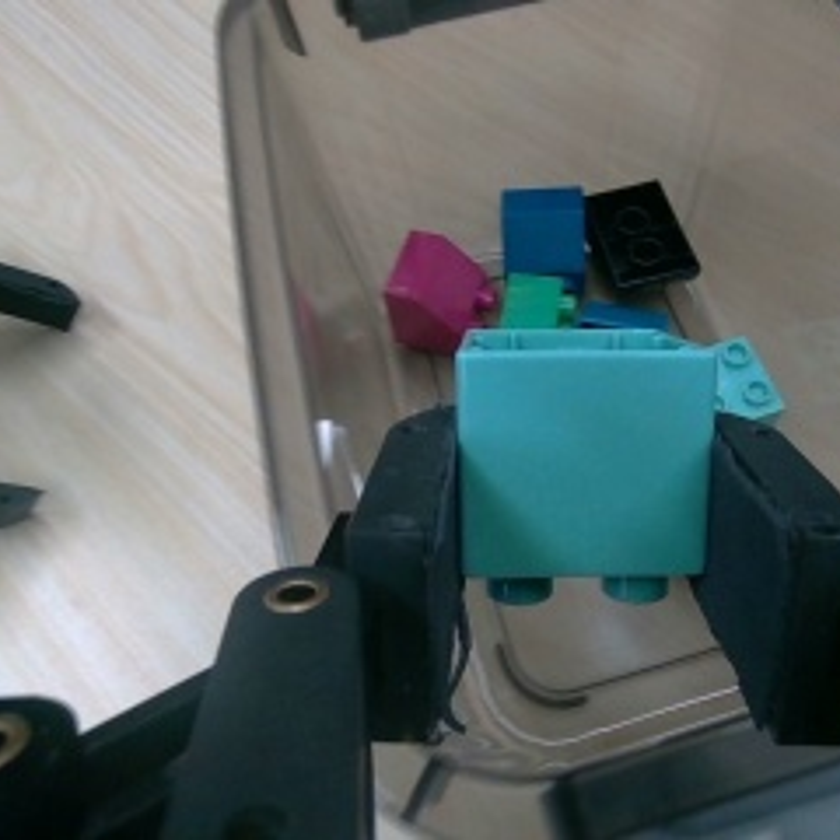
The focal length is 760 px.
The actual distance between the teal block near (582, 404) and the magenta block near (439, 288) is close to 194 mm.
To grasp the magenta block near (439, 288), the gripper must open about 37 mm.
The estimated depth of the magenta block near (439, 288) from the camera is 277 mm.
